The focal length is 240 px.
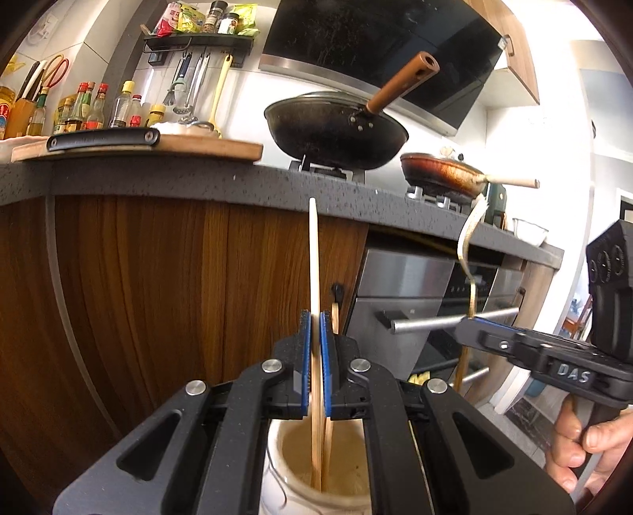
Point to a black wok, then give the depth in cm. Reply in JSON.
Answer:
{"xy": [336, 130], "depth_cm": 42.8}

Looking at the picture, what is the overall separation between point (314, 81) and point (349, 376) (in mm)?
942

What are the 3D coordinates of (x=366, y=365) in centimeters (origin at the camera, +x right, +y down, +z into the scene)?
(1.9, 3.7, 7.7)

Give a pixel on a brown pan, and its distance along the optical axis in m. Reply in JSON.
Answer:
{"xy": [439, 174], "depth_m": 0.618}

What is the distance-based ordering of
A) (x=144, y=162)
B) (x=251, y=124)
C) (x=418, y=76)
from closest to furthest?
(x=144, y=162), (x=418, y=76), (x=251, y=124)

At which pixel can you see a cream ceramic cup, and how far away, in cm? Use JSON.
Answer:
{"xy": [277, 468], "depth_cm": 8.4}

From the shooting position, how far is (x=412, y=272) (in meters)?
0.379

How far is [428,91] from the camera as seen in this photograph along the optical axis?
725 millimetres

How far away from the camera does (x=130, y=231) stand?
0.779ft

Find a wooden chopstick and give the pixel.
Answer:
[313, 253]

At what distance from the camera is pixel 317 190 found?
10.41 inches

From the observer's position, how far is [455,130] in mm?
865

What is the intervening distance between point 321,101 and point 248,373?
47.4cm

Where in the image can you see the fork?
(463, 239)

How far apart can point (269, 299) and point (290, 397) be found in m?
0.257

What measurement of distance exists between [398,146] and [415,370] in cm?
52.4

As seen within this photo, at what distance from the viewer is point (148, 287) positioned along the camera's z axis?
0.871 ft

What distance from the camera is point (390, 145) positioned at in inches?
18.96

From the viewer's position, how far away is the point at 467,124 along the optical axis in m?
0.955

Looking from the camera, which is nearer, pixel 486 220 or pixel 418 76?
pixel 418 76

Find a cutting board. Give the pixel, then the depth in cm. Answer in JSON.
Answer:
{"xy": [158, 148], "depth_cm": 17.0}

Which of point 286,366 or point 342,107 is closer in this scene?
point 286,366

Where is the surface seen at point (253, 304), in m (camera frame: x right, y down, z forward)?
(-0.080, 0.060, 0.316)
